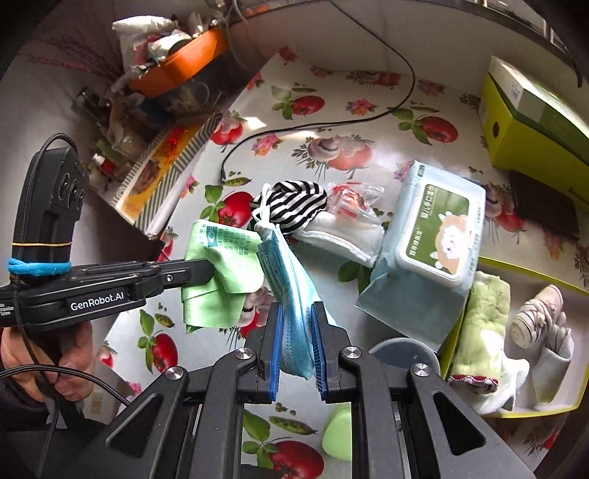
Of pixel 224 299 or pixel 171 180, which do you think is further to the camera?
pixel 171 180

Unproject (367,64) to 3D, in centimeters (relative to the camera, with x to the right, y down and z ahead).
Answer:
(15.4, -39.3, 33.9)

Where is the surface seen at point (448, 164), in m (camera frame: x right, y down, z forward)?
(0.215, -0.121, 0.247)

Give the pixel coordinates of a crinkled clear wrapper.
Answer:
(350, 201)

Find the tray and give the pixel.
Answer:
(530, 415)

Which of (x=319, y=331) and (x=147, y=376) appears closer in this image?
(x=319, y=331)

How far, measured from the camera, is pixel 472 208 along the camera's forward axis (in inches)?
6.29

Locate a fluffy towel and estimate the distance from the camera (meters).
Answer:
[482, 324], 0.139 meters

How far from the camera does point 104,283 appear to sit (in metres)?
0.085

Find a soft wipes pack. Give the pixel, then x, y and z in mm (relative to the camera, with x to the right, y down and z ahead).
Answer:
(427,251), at (108, 0, 161)

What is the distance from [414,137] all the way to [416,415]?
0.351m

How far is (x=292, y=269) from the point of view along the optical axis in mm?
124

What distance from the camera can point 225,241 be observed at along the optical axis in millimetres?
175

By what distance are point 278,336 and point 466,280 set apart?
0.513ft

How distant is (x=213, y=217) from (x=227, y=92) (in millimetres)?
413

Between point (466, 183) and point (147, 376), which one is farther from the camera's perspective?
point (147, 376)

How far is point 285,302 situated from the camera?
11.8cm

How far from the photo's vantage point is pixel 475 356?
0.127m

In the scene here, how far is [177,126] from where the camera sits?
0.522 meters

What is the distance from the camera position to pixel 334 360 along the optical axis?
0.076m

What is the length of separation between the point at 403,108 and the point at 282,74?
26.6cm
